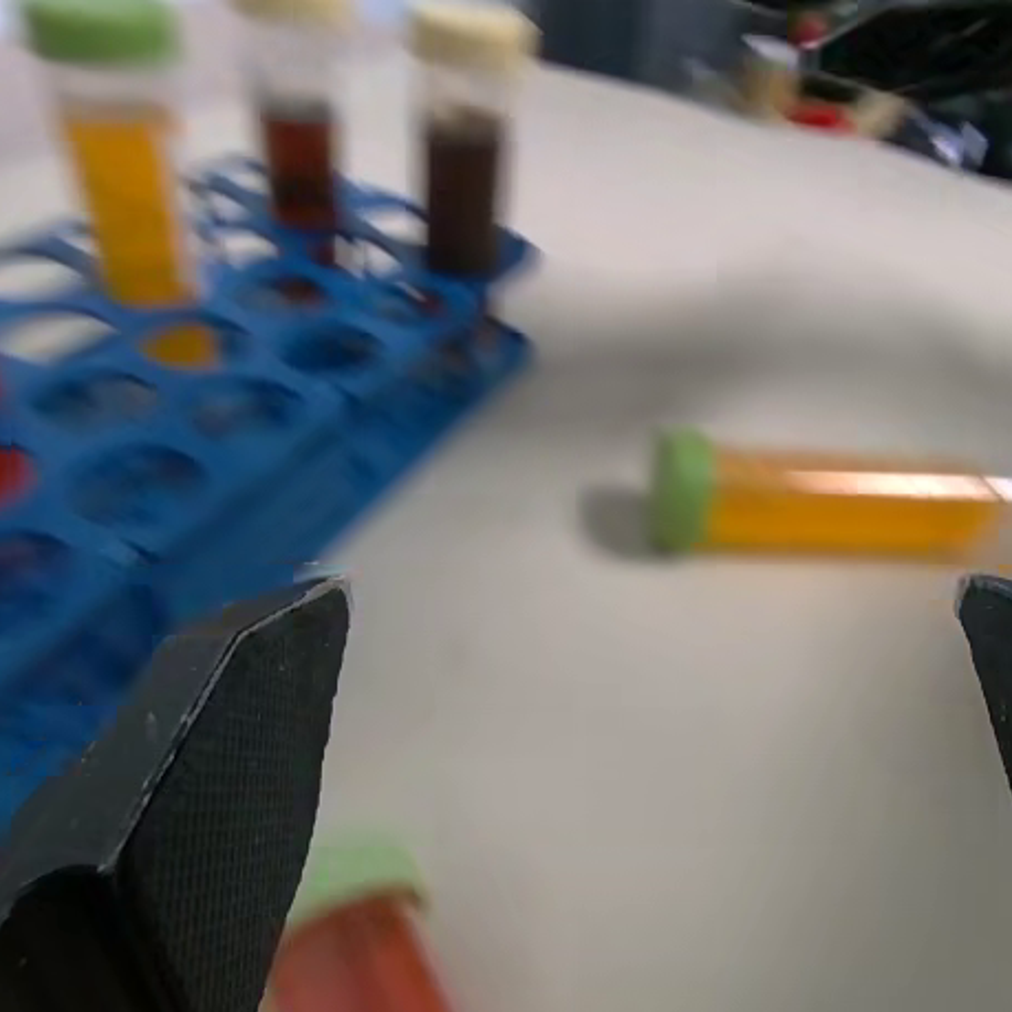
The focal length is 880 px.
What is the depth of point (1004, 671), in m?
0.091
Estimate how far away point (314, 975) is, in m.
0.135
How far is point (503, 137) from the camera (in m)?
0.261
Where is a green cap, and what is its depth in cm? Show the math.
Location: (686, 464)
Edge pixels: (677, 551), (687, 430)
Size in the image = √((687 - 677)² + (551 - 430)²) = 121 px
Physical size ≈ 3.4 cm
Depth = focal length · physical size / size in the image = 880 · 3.4 / 121 = 24.7 cm
